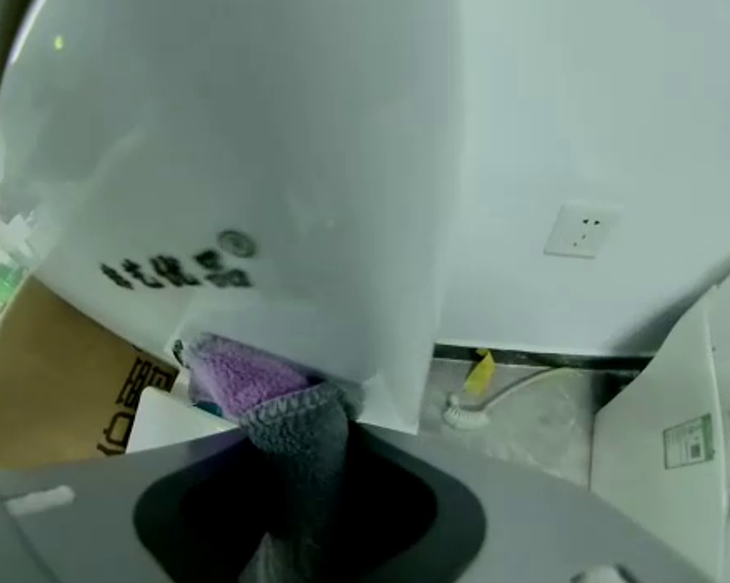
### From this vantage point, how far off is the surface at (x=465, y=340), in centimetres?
Approx. 58.0cm

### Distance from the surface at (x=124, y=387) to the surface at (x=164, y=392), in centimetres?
Approx. 7.1cm

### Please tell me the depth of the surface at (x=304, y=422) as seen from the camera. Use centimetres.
Approx. 7.8cm

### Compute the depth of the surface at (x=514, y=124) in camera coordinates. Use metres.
Approx. 0.220m

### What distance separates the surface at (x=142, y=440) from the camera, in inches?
Approx. 9.0in

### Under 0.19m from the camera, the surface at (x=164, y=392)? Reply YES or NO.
NO

